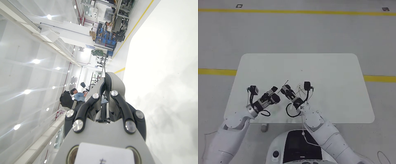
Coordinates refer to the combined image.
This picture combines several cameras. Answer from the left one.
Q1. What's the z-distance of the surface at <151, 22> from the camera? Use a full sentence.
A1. The camera is separated from the surface at <151, 22> by 14.0 in.

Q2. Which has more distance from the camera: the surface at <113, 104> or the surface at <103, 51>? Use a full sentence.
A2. Comparing the surface at <113, 104> and the surface at <103, 51>, the more distant object is the surface at <103, 51>.

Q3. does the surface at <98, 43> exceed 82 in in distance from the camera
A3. Yes

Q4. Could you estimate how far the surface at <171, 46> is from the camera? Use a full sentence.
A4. The distance between the camera and the surface at <171, 46> comes out to 8.4 in.

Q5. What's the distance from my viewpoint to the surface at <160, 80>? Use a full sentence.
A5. From where the picture was taken, the surface at <160, 80> is about 8.7 in away.

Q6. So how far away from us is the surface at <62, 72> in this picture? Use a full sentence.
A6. The estimated depth of the surface at <62, 72> from the camera is 237.9 in.

